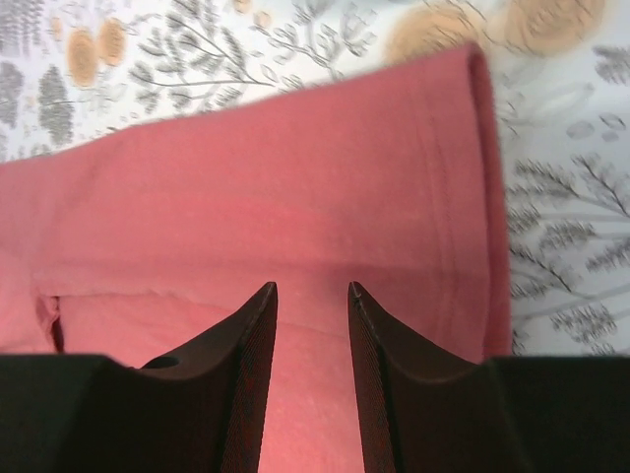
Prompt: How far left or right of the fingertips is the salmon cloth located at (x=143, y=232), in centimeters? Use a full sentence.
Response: The off-center distance of the salmon cloth from the gripper centerline is 11.8 cm to the left.

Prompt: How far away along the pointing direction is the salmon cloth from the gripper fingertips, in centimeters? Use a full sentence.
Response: The gripper's remaining advance to be level with the salmon cloth is 9.3 cm.

